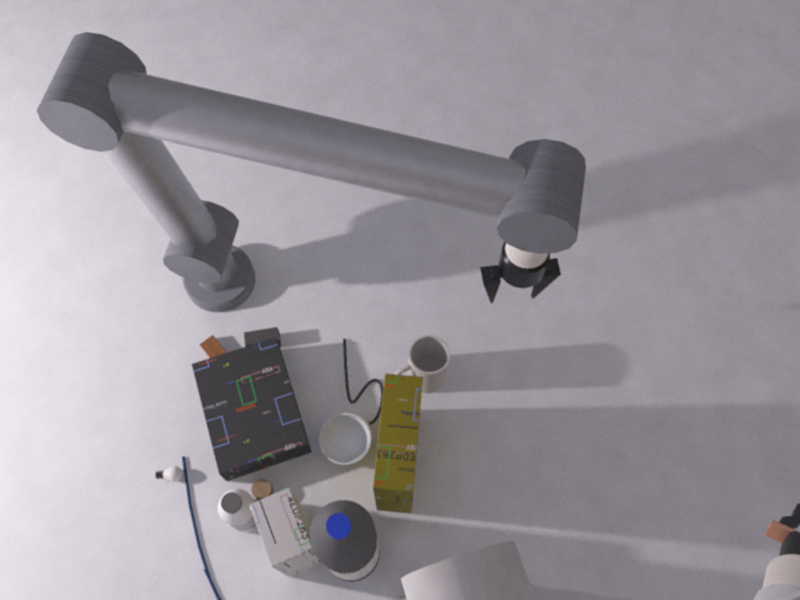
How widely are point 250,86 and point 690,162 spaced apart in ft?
3.023

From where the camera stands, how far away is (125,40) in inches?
65.19

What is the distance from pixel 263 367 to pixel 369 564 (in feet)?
1.246

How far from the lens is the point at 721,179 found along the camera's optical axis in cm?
150.7

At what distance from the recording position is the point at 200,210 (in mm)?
1177

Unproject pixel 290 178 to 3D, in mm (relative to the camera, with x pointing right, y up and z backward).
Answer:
(-218, 242, -1508)

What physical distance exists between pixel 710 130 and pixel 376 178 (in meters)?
0.942

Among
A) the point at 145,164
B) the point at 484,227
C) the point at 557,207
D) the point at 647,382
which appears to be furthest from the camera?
the point at 484,227

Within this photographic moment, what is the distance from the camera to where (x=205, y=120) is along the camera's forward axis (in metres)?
0.908

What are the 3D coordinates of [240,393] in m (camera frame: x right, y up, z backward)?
(-0.266, -0.156, -1.262)

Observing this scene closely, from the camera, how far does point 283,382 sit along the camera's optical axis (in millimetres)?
1270

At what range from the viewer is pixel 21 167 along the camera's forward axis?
1519 mm

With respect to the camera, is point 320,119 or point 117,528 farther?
point 117,528

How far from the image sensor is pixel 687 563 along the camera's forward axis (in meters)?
1.208

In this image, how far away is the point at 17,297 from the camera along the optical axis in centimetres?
140.1

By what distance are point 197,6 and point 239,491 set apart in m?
1.112

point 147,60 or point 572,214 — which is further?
point 147,60

